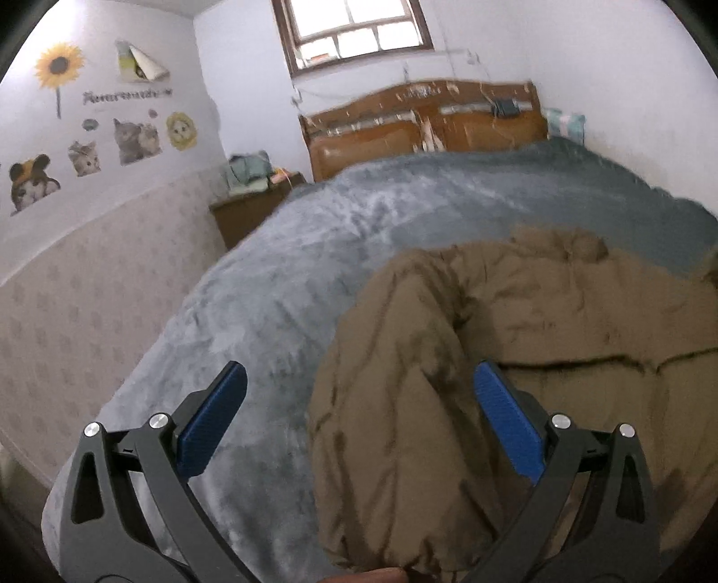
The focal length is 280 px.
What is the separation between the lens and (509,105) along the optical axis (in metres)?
1.38

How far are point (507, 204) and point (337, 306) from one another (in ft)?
2.12

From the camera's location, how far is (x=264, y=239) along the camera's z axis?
2.966ft

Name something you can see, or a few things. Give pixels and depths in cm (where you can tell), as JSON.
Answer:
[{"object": "window", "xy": [355, 30]}, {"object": "large brown padded coat", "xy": [516, 359]}, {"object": "bedside cabinet", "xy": [250, 201], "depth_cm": 159.8}, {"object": "worn wooden headboard", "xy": [426, 120], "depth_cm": 157.1}, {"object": "grey-blue plush blanket", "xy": [313, 252], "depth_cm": 68.6}]

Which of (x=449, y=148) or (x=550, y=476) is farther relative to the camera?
(x=449, y=148)

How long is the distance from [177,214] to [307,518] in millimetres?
1784

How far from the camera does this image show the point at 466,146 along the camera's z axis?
1.54 m

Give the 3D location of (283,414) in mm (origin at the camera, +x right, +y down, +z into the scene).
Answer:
(-85, 140, 278)

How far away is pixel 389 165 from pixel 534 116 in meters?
1.18

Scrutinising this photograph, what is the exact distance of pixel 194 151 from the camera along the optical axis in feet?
5.10

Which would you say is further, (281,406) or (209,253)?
(209,253)

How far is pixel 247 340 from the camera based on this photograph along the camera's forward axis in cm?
41.6

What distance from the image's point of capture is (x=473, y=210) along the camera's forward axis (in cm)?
75.5

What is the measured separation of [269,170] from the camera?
1.87 meters

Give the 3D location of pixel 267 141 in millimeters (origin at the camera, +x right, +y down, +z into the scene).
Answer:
(-693, -1106, 1778)

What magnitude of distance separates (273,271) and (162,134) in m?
1.53

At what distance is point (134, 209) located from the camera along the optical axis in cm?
107.3

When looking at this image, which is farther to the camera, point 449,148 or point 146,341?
point 449,148
